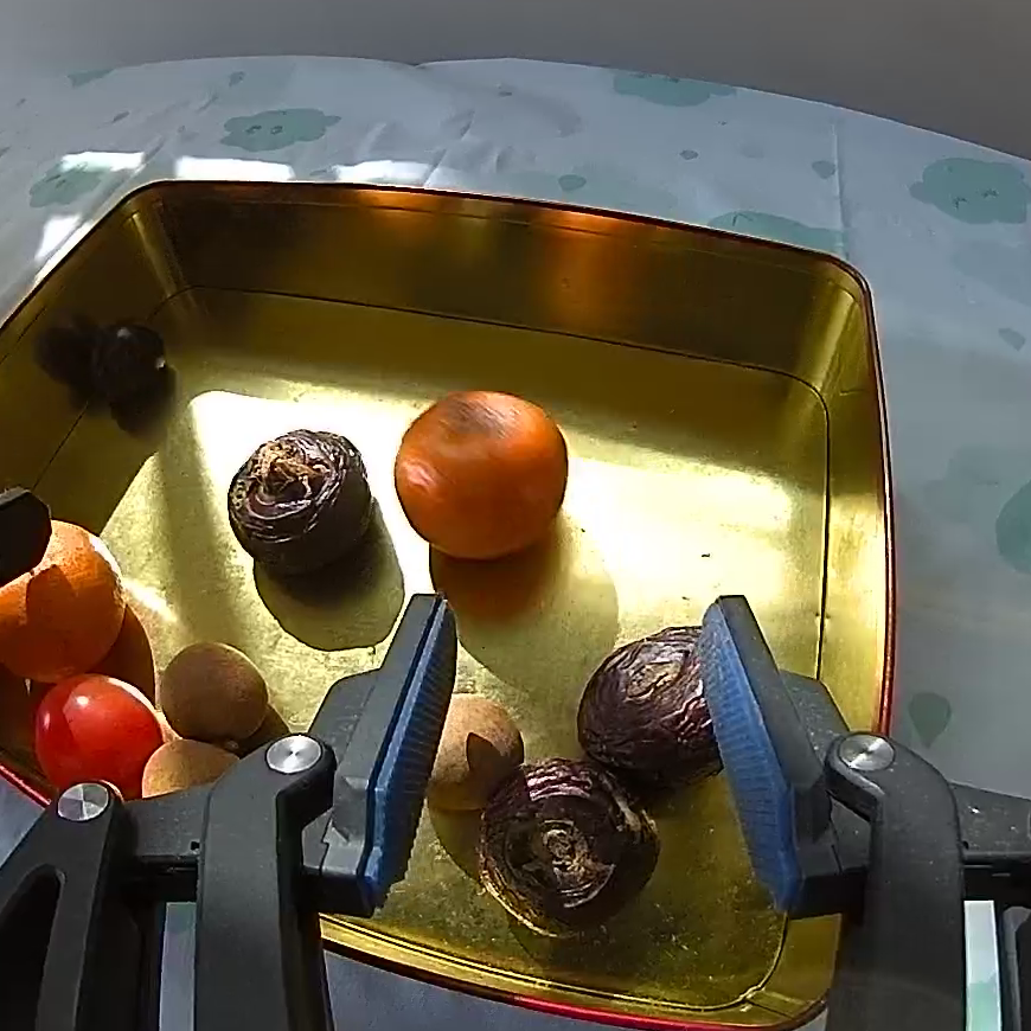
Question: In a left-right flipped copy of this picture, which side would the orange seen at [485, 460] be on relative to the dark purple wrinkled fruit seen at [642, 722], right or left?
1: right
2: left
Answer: 1: right

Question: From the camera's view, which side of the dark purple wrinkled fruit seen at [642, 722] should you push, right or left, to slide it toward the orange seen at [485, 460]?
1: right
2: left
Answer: 1: right

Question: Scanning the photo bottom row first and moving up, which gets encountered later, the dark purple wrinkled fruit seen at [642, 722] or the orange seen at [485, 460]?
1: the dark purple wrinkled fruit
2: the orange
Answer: 2: the orange

